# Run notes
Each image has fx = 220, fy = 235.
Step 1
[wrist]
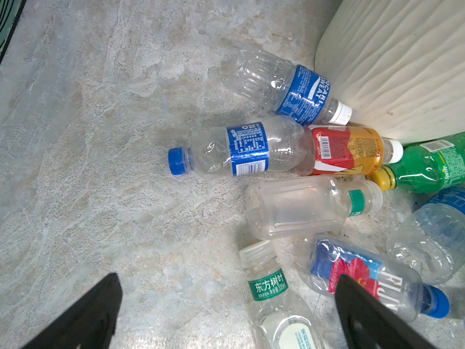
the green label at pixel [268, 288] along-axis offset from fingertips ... 8.7 cm
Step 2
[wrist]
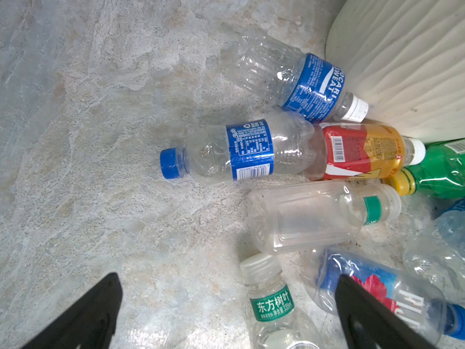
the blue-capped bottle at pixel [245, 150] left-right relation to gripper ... Right
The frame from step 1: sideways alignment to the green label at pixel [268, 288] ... Right 4.4 cm
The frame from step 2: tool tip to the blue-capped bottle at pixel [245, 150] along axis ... 13.2 cm
